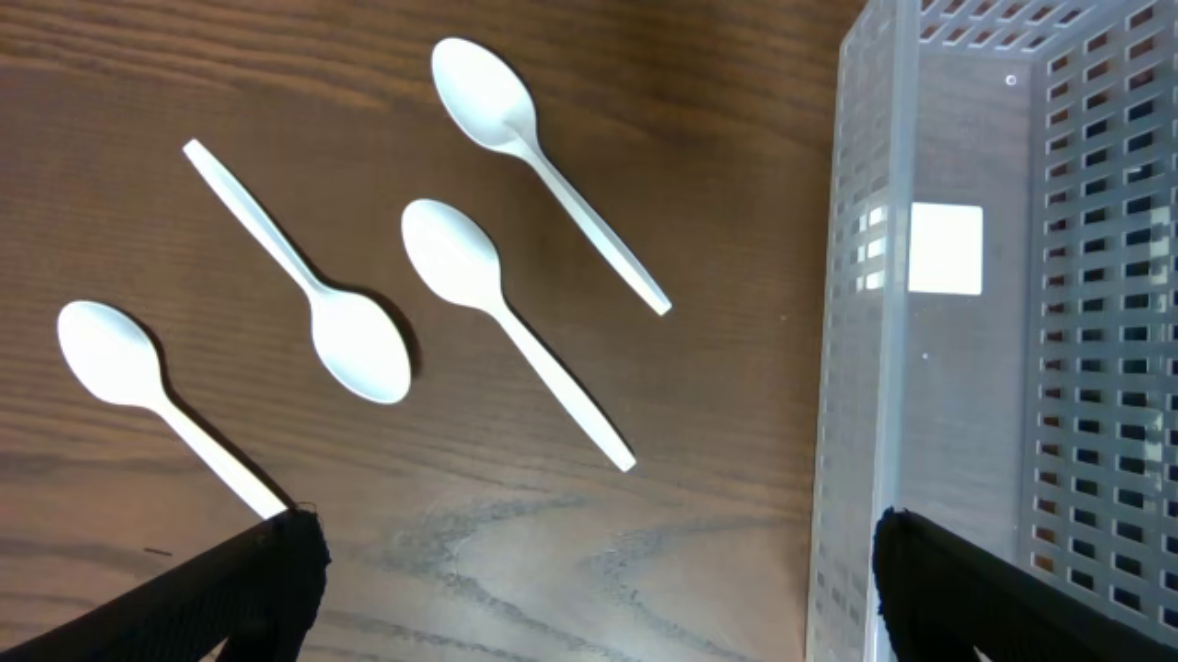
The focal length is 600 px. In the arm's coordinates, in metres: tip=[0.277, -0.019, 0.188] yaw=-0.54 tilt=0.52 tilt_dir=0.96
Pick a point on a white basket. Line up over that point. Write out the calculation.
White basket: at (1000, 416)
Spot straight below the gripper: (574, 426)
Gap right in the image ~ 0.214 m
Gap up in the image ~ 0.006 m
Image right, in the arm's axes = (cos(yaw), sin(yaw)) = (cos(-0.54), sin(-0.54)) = (0.858, -0.514)
Image up, in the arm's axes = (-sin(yaw), cos(yaw)) = (0.514, 0.858)
Move = gap right * image right + gap up * image up = 0.214 * (0.858, -0.514) + 0.006 * (0.514, 0.858) = (0.187, -0.105) m
New position = tip + move = (0.277, -0.019) + (0.187, -0.105) = (0.464, -0.124) m
Distance to move = sqrt(0.187**2 + (-0.105)**2) = 0.214 m
Lined up already (within 0.02 m)? 0.214 >= 0.02, so no
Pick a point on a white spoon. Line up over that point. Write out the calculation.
White spoon: at (107, 348)
Spot straight below the gripper: (574, 426)
Gap right in the image ~ -0.228 m
Gap up in the image ~ 0.036 m
Image right, in the arm's axes = (cos(yaw), sin(yaw)) = (cos(-0.54), sin(-0.54)) = (0.858, -0.514)
Image up, in the arm's axes = (-sin(yaw), cos(yaw)) = (0.514, 0.858)
Move = gap right * image right + gap up * image up = -0.228 * (0.858, -0.514) + 0.036 * (0.514, 0.858) = (-0.177, 0.148) m
New position = tip + move = (0.277, -0.019) + (-0.177, 0.148) = (0.100, 0.129) m
Distance to move = sqrt((-0.177)**2 + 0.148**2) = 0.231 m
Lined up already (within 0.02 m)? 0.231 >= 0.02, so no
